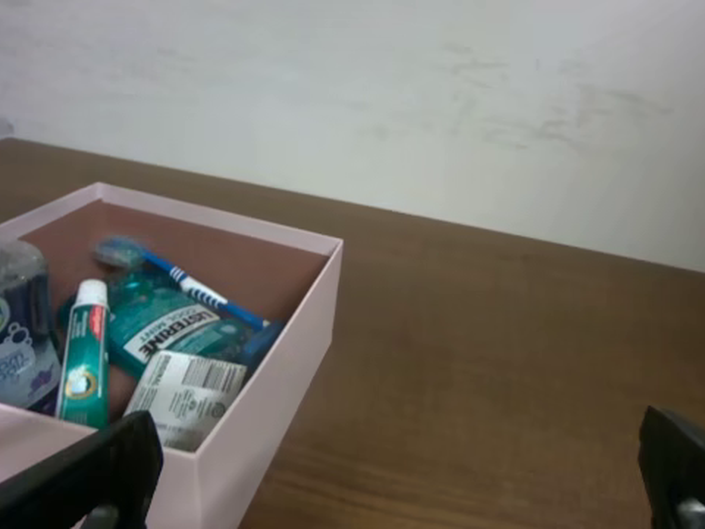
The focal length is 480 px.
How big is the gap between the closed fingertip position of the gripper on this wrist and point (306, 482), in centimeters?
20.6

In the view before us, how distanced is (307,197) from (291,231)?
0.30 metres

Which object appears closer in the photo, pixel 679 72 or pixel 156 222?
pixel 156 222

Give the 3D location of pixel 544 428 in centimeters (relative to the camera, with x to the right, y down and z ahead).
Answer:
(13.7, 11.7, 33.0)

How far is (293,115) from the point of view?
1.959ft

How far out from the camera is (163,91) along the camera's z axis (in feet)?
2.02

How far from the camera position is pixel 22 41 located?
0.62 m

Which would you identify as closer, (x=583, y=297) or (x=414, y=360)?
(x=414, y=360)

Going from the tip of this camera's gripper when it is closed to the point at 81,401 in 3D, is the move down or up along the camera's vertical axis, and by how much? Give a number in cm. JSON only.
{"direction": "down", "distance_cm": 4.1}

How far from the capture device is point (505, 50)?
515mm

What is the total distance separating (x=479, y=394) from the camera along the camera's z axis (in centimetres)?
35.2

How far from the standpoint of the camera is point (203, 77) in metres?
0.60

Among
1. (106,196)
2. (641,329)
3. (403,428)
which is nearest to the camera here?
(403,428)

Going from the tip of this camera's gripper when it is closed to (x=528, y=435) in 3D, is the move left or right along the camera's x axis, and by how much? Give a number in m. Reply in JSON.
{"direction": "right", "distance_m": 0.116}

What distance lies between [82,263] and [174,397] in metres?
0.17

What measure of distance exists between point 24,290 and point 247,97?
408mm

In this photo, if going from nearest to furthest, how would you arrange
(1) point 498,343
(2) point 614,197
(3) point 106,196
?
1. (3) point 106,196
2. (1) point 498,343
3. (2) point 614,197

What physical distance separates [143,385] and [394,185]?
1.396 ft

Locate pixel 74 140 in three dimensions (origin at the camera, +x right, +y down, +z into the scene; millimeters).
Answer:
(-377, -169, 674)

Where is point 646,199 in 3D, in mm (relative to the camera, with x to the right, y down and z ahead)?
(364, -81, 558)

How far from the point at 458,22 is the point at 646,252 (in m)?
0.37

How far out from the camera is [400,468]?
0.954 feet

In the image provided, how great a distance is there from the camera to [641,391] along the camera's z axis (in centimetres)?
37.3

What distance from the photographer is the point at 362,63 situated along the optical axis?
0.55 metres

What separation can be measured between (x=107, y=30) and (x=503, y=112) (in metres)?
0.48

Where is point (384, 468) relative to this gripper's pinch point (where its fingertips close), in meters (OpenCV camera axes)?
(0.013, 0.090, 0.195)

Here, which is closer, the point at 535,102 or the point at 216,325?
the point at 216,325
